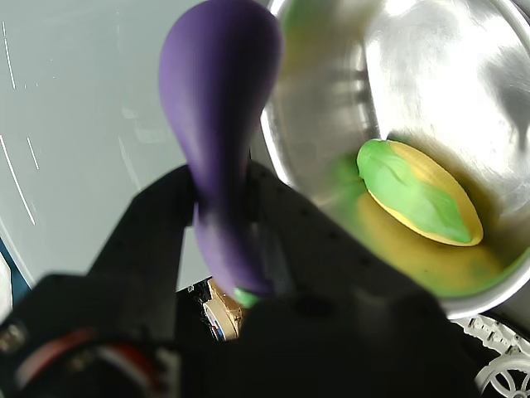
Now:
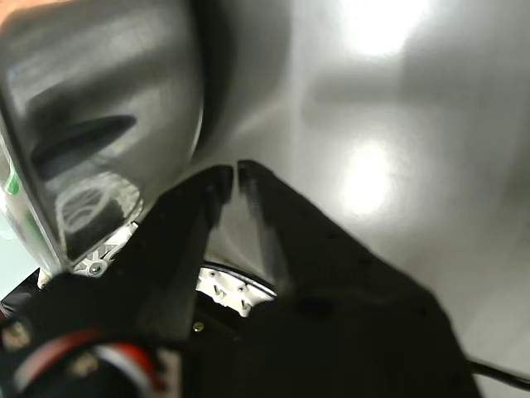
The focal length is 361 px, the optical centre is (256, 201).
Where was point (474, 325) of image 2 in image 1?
out of view
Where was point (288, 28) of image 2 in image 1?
out of view
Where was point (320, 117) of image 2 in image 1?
out of view
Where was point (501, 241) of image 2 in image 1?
out of view
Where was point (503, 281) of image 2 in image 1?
out of view
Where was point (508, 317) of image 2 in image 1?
out of view
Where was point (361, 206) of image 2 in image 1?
out of view
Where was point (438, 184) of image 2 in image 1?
out of view
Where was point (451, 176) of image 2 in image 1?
out of view
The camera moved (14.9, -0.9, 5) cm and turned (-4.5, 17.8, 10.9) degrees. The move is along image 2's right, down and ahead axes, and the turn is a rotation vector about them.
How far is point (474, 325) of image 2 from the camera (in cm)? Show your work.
In image 1: out of view, so can't triangulate
Depth by eye: about 14.6 cm
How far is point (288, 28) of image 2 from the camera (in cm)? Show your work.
In image 1: out of view, so can't triangulate
Depth by eye: about 12.2 cm
